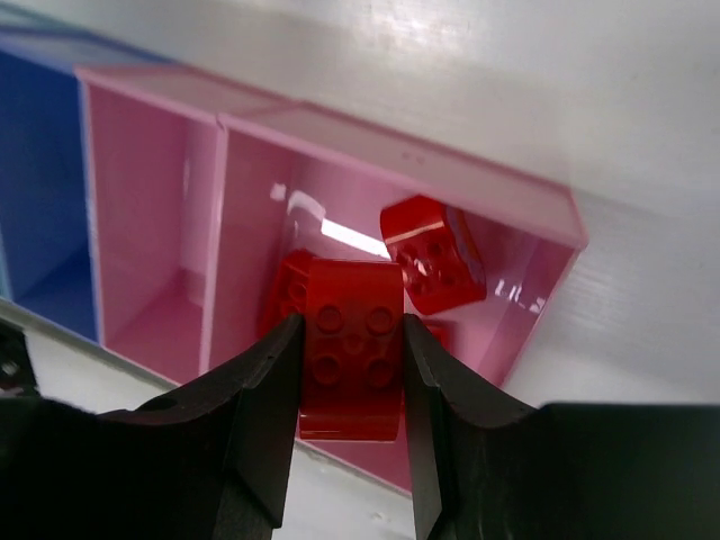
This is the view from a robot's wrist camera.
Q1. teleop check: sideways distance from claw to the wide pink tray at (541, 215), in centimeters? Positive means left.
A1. -7.0

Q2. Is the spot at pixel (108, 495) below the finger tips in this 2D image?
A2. yes

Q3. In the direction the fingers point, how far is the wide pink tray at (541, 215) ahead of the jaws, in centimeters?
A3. 4.1

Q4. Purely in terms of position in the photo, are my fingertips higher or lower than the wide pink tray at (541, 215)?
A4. lower

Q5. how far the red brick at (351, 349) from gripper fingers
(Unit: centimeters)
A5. 1.5

